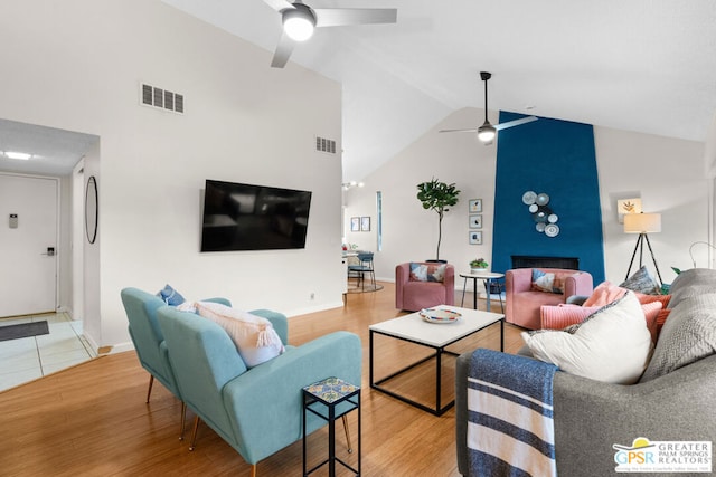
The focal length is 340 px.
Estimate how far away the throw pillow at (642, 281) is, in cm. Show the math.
Edge pixels: (620, 286), (646, 266)
Real span ≈ 28.3 cm
Span in pixels = √((646 - 620)² + (286 - 266)²) = 33 px
Depth = focal length · real span / span in pixels = 340 · 28.3 / 33 = 291.6 cm
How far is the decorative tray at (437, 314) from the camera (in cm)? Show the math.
Edge pixels: (419, 315), (461, 315)
Real span ≈ 37.5 cm
Span in pixels = 461 - 419 = 42 px
Depth = focal length · real span / span in pixels = 340 · 37.5 / 42 = 303.6 cm
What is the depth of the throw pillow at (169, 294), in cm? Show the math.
Edge pixels: (162, 288), (181, 304)
Real span ≈ 17.8 cm
Span in pixels = √((181 - 162)² + (304 - 288)²) = 25 px
Depth = focal length · real span / span in pixels = 340 · 17.8 / 25 = 242.1 cm
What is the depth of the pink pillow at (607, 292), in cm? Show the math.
Edge pixels: (583, 306), (620, 286)
Real span ≈ 33.2 cm
Span in pixels = √((620 - 583)² + (306 - 286)²) = 42 px
Depth = focal length · real span / span in pixels = 340 · 33.2 / 42 = 268.8 cm
